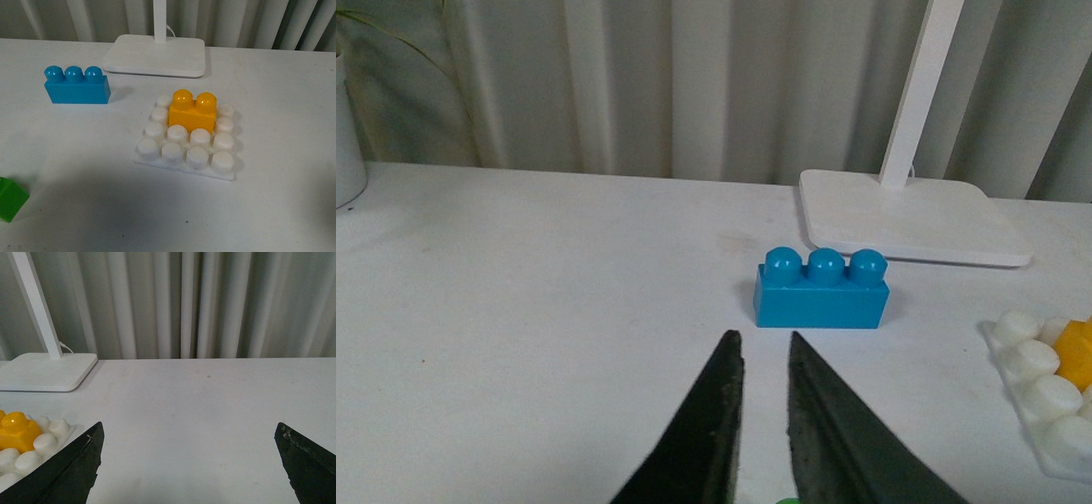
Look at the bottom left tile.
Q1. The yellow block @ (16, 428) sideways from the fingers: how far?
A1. 211mm left.

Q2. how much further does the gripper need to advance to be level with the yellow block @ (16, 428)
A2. That'd be 130mm.

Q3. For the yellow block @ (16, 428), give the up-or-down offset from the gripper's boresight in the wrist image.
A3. Shift 123mm down to line up.

